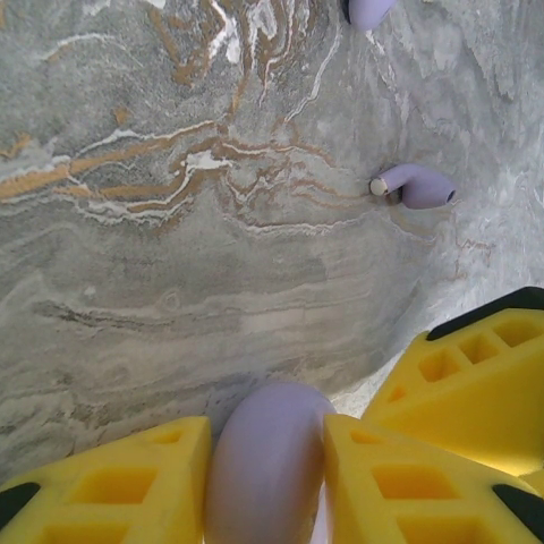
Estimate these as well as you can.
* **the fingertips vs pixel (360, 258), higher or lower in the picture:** Lower.
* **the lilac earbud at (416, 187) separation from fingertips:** 4 inches.
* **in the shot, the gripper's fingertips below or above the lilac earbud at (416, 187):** Below.
